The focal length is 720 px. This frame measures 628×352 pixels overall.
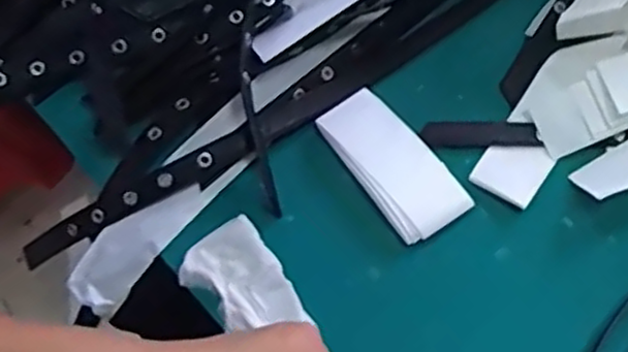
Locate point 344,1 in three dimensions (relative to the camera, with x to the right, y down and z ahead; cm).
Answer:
(2.3, -12.8, 52.7)

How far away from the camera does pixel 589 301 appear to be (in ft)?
1.582

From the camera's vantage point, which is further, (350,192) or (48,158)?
(48,158)

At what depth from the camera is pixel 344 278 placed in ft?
1.641

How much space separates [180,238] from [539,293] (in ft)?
0.836

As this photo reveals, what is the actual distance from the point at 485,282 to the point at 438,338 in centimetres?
5.1

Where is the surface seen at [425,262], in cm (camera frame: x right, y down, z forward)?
(7.7, 6.0, 49.5)

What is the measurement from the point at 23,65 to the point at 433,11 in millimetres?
319

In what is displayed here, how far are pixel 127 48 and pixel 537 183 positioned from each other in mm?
324

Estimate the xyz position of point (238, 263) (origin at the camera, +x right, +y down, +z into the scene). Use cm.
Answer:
(-5.2, 6.1, 50.5)

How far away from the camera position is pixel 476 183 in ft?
1.697

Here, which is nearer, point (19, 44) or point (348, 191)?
point (348, 191)

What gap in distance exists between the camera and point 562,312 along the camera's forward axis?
0.480m

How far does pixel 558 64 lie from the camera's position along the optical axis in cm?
53.6

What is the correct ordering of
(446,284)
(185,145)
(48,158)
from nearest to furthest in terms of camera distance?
(446,284)
(185,145)
(48,158)

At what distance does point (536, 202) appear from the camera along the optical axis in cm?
50.8

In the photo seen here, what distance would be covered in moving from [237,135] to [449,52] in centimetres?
17.9

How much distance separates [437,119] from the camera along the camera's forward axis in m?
0.539

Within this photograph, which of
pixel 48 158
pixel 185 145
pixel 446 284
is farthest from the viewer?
pixel 48 158

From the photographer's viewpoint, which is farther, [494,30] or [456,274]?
[494,30]

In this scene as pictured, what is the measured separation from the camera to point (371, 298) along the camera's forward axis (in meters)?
0.494

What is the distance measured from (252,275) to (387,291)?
0.094 meters

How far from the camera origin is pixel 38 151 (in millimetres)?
1267
